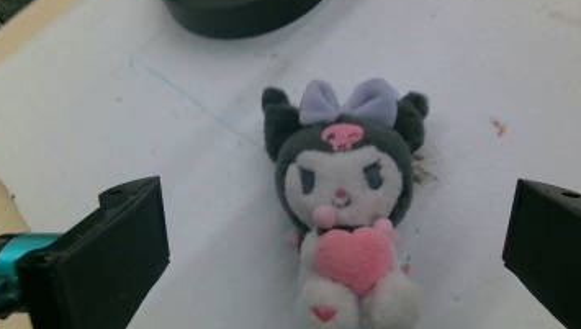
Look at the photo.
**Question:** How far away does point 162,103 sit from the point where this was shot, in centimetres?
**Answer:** It's 25.7 cm away.

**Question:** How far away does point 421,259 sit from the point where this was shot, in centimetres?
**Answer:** It's 17.8 cm away.

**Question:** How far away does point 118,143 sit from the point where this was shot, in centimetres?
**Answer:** It's 25.1 cm away.

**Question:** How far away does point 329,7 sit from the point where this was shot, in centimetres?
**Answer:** It's 26.3 cm away.

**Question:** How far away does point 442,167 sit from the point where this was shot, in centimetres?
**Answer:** It's 19.5 cm away.

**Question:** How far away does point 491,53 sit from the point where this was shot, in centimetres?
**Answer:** It's 21.9 cm away.

